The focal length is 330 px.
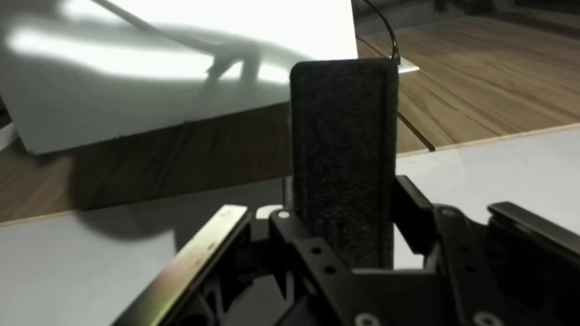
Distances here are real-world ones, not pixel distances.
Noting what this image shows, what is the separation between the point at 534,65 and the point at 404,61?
28.0 centimetres

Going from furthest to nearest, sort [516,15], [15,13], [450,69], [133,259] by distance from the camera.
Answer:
[516,15] → [450,69] → [133,259] → [15,13]

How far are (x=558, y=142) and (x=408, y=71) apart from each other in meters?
0.42

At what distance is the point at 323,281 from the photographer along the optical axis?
81mm

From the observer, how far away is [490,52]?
0.82 meters

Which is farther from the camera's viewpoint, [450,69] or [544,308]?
[450,69]

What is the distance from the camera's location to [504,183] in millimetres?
396

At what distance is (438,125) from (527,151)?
137mm

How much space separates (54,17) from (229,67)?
14.1cm

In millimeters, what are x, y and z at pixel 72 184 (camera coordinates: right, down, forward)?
(-384, 35, 586)

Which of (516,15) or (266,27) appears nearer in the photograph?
(266,27)

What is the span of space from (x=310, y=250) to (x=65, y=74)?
0.942ft

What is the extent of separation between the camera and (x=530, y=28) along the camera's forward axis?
0.94 m

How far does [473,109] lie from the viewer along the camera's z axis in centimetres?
57.5

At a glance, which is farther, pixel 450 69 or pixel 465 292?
pixel 450 69

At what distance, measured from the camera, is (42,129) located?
0.29 metres

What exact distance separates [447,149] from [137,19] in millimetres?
421

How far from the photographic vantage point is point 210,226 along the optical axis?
114 millimetres

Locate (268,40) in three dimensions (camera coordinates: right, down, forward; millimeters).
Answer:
(-19, -102, 274)

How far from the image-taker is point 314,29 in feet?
0.88

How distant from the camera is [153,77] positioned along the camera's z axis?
285 millimetres

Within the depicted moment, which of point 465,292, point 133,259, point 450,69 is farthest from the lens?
point 450,69

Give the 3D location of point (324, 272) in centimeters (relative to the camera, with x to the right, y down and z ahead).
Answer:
(0.9, 2.8, 8.6)
